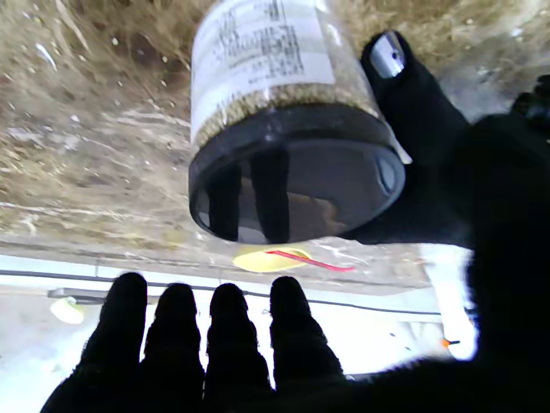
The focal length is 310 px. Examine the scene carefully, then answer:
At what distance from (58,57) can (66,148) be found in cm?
8.5

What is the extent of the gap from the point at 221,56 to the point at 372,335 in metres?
0.79

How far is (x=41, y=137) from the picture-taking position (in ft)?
0.68

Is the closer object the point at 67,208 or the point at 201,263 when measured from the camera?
the point at 67,208

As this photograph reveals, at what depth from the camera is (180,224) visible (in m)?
0.37

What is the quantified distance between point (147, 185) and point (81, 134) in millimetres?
80

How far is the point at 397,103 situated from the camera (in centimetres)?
14.0

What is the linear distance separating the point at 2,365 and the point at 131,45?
1.432ft

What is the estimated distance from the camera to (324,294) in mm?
752

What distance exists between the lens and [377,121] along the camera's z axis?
0.350 feet

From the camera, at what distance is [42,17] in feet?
0.45

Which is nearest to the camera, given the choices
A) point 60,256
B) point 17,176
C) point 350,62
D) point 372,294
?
point 350,62

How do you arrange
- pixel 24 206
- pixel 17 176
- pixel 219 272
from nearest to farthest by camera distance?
pixel 17 176, pixel 24 206, pixel 219 272

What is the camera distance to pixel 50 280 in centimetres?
43.3

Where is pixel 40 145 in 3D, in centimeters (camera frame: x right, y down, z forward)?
(-17.3, -4.5, 21.4)

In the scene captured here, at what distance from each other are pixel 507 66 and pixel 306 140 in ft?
0.61

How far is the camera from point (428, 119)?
139 millimetres

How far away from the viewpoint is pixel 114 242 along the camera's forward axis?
399 mm

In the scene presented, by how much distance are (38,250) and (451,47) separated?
50.4cm

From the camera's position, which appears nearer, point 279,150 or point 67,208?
point 279,150

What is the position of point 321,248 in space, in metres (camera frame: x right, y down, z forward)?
(0.070, 0.064, 0.495)

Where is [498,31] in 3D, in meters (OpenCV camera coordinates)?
(0.121, -0.095, 0.181)

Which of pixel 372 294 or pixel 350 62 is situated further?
pixel 372 294
